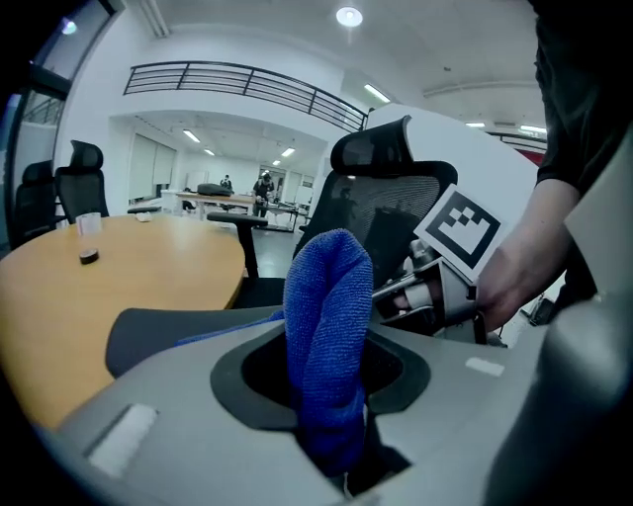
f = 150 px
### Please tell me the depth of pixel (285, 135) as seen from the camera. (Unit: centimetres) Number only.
318.8

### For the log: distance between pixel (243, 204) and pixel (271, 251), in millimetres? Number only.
893

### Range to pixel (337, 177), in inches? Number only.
22.1

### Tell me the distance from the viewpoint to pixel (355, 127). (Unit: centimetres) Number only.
332.5

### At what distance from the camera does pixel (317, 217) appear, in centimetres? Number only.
60.4

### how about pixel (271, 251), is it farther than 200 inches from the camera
Nope

